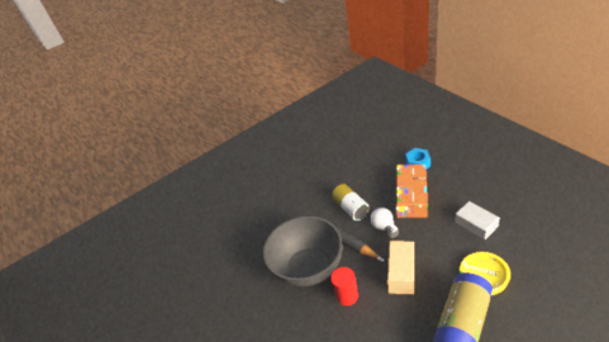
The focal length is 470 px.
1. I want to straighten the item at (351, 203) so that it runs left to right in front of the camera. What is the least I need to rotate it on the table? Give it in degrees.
58°
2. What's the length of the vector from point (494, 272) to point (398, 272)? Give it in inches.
5.5in
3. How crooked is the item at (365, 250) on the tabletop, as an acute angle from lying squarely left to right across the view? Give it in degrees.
43°
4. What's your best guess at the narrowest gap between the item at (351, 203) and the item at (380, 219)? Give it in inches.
0.6in
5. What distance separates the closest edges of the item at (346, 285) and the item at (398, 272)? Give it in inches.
1.8in
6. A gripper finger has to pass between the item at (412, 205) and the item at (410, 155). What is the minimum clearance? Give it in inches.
0.5in
